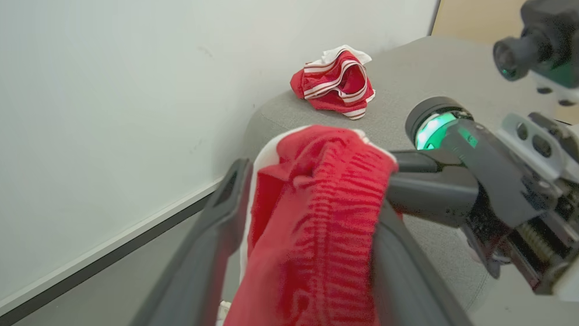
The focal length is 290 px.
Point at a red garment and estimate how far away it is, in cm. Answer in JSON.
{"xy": [331, 82], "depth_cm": 56.5}
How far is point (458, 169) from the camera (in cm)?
14.7
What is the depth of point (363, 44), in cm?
111.5
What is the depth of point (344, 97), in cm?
55.3
